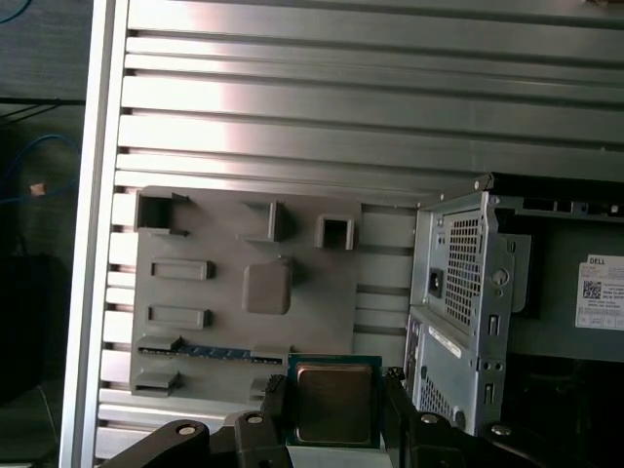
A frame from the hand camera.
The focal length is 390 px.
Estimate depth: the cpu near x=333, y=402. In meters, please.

0.151

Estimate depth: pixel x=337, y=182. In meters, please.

0.384

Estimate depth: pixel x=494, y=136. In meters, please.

0.379

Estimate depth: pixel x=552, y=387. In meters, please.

0.357

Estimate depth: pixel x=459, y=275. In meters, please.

0.287

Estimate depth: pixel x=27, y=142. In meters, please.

1.268

